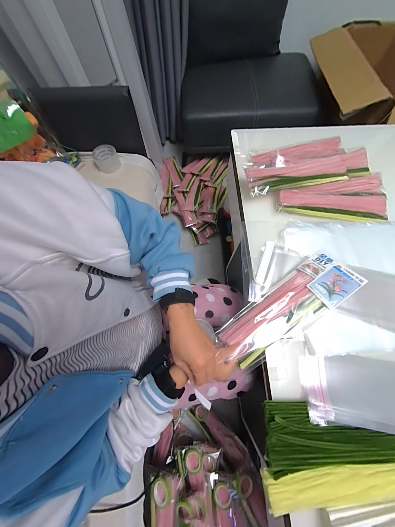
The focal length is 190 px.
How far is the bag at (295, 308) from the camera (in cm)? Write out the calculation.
Endpoints: (232, 357), (347, 268)
Real size ≈ 31.1 cm
Size in pixels = √((347 - 232)² + (357 - 268)²) = 145 px
Depth = focal length × real size / size in pixels = 190 × 31.1 / 145 = 40.8 cm
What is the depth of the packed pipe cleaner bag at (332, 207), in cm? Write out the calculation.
Endpoints: (277, 202), (386, 209)
Real size ≈ 30.6 cm
Size in pixels = √((386 - 277)² + (209 - 202)²) = 109 px
Depth = focal length × real size / size in pixels = 190 × 30.6 / 109 = 53.3 cm
